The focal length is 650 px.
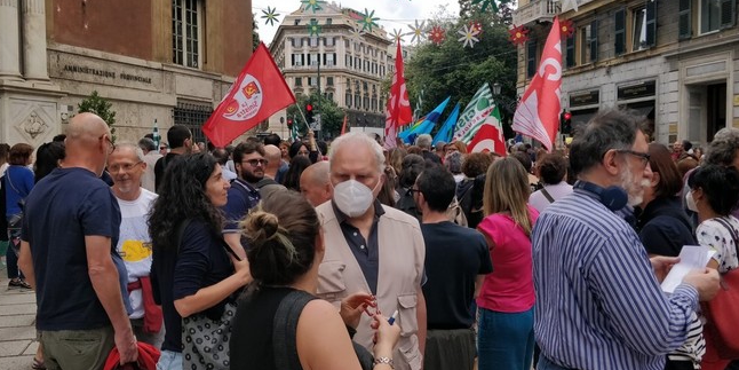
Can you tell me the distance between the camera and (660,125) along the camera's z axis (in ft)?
83.4

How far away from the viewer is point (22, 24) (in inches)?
574

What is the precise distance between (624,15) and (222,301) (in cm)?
2789

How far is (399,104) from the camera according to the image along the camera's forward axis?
46.7 ft

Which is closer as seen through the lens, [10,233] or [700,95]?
[10,233]

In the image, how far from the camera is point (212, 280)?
302 centimetres

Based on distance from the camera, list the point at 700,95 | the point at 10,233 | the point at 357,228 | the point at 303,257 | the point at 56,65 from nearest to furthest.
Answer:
the point at 303,257 < the point at 357,228 < the point at 10,233 < the point at 56,65 < the point at 700,95

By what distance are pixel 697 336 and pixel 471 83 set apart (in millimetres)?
42945

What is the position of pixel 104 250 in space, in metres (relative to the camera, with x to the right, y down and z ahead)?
(-1.33, 0.33, 3.25)

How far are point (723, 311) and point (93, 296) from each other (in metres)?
3.32

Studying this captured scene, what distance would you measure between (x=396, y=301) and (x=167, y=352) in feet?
3.83

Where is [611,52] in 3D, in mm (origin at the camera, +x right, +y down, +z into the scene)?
(10571, -5799, 28814)

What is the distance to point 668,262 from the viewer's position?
275 centimetres

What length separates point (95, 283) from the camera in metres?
3.25

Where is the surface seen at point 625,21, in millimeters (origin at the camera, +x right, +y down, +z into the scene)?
(10585, -6774, 27321)

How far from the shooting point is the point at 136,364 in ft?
11.3

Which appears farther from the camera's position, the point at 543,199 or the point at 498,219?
the point at 543,199

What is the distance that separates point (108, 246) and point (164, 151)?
12.2 meters

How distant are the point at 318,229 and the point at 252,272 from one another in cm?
26

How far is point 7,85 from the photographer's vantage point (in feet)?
45.4

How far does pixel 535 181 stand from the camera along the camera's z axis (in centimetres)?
756

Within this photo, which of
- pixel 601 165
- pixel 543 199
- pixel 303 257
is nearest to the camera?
pixel 303 257

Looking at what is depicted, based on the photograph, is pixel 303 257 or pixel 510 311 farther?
pixel 510 311
